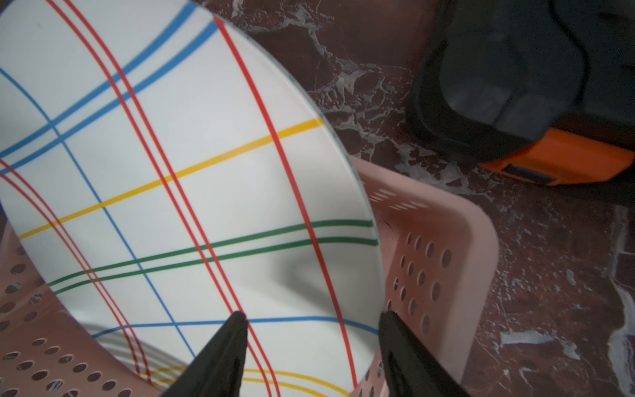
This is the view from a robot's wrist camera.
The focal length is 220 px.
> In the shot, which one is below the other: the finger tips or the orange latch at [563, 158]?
the finger tips
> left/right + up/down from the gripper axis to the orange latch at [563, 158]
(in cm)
11.6 right / 5.6 up
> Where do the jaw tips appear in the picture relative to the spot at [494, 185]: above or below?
below
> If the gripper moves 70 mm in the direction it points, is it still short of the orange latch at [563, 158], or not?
nope
